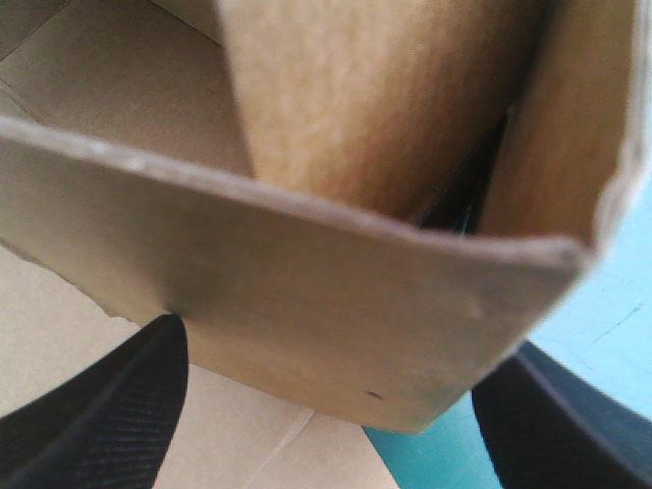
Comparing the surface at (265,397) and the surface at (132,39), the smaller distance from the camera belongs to the surface at (265,397).
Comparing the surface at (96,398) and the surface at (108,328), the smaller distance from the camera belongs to the surface at (96,398).
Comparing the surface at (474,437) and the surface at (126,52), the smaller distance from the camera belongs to the surface at (474,437).
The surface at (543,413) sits 8.7 centimeters from the camera.
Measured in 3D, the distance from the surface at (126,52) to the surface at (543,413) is 28.6 centimeters.
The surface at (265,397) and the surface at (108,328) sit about 8.5 centimeters from each other.
